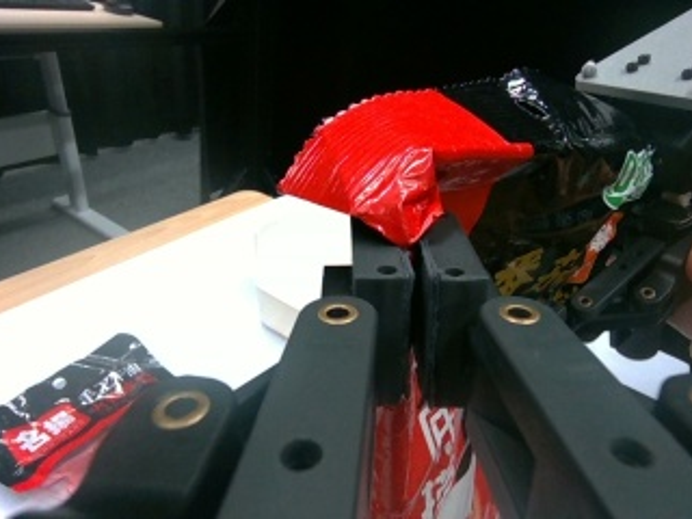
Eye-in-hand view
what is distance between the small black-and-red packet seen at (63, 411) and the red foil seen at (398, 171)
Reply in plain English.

I get 31.9 cm.

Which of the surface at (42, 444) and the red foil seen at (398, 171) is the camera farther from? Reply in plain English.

The farther one is the surface at (42, 444).

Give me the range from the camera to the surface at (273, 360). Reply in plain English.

Somewhere near 39.2 cm.

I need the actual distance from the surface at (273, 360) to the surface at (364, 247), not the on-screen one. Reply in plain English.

31.5 cm

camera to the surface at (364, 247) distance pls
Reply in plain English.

That's 9.5 cm.

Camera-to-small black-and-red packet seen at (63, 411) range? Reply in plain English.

About 31.8 cm.

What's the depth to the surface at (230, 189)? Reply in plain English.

About 159.8 cm from the camera.

